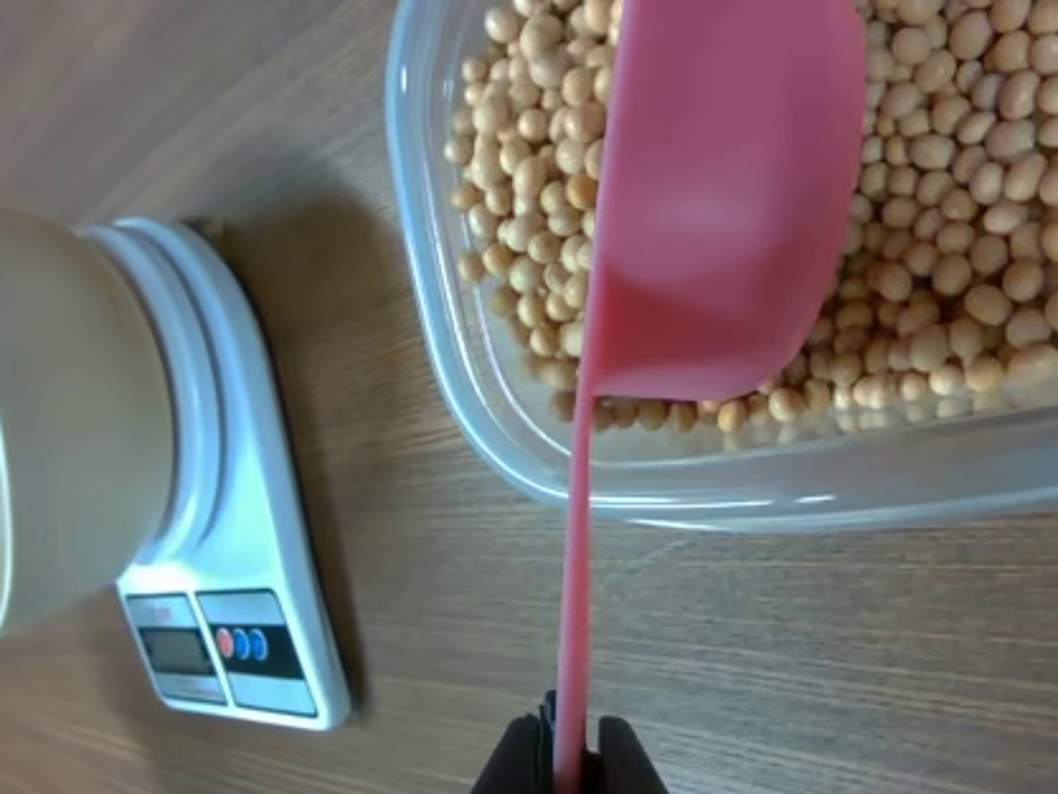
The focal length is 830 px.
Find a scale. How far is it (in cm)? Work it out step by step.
Pixel: (216, 584)
Edge pixels: (132, 218), (251, 719)
Apparent span = sqrt((251 - 132)^2 + (719 - 218)^2) = 515 px
True span: about 21.3 cm
Depth = focal length * true span / apparent span = 830 * 21.3 / 515 = 34.3 cm
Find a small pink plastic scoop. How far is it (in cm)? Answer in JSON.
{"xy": [737, 105], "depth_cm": 11.0}
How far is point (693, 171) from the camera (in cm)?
11.1
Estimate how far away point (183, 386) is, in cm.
29.9
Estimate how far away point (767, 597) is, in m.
0.209
